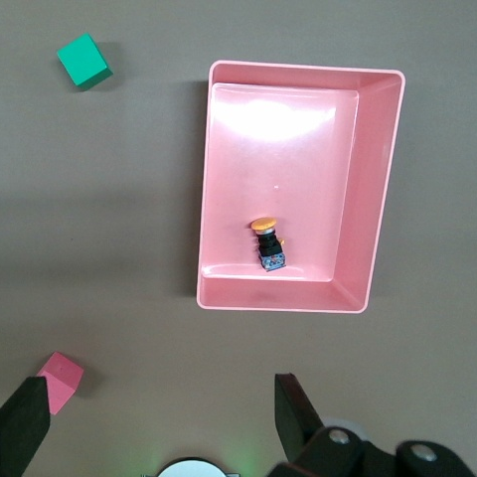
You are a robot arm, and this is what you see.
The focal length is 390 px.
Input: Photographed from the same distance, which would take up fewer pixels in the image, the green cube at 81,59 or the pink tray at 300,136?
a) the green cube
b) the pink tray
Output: a
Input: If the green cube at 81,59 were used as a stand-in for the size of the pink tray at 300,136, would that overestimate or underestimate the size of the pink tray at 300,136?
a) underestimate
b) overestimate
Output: a
